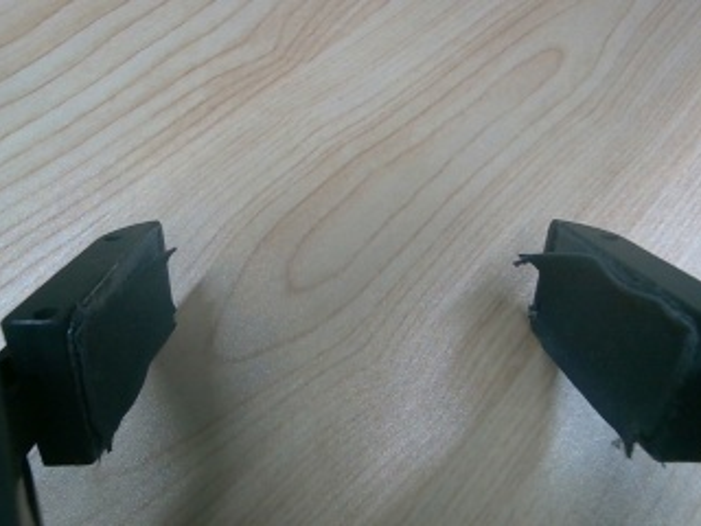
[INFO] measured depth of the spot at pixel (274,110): 12.5 centimeters.
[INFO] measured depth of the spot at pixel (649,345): 6.9 centimeters.
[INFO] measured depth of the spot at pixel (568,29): 14.4 centimeters.
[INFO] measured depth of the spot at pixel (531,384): 10.2 centimeters.
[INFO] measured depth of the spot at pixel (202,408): 9.5 centimeters.
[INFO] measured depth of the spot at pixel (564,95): 13.3 centimeters.
